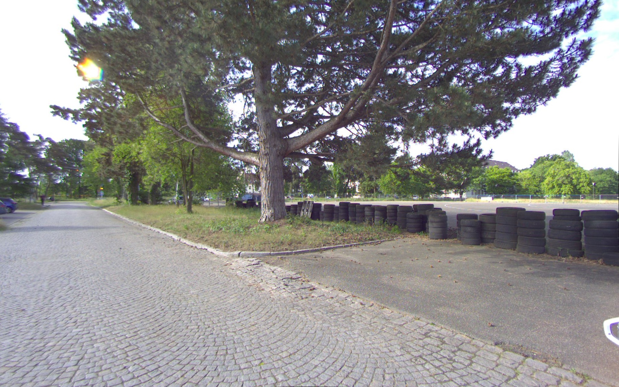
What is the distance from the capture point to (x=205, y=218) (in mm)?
16007

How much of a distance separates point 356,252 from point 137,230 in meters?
10.4

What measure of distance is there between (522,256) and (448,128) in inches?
140

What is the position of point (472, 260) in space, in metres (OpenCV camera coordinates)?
(3.63, 1.41, 7.17)

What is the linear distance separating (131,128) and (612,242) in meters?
19.8

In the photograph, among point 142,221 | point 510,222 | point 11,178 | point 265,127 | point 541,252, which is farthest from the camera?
point 11,178

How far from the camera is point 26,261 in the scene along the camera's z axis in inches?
293

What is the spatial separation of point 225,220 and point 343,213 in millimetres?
6729

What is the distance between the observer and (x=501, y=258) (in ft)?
24.6

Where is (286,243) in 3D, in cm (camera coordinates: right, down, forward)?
(-71, 127, 889)

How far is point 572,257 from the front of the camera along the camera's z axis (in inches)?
299

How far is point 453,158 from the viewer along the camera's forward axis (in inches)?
504

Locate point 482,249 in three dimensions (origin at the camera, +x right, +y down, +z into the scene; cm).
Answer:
(467, 141, 869)

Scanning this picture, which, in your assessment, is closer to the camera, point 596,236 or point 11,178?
point 596,236

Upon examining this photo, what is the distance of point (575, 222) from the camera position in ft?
26.1

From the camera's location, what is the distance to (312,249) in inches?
343

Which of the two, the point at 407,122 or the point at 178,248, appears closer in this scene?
the point at 407,122

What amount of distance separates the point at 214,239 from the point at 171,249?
4.02ft

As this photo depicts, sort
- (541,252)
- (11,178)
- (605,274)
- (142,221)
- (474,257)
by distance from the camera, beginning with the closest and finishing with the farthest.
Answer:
1. (605,274)
2. (474,257)
3. (541,252)
4. (142,221)
5. (11,178)

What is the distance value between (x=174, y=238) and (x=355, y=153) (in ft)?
24.0

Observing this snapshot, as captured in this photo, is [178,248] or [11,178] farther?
[11,178]

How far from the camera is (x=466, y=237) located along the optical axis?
994cm

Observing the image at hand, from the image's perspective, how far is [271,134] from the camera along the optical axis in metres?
12.2
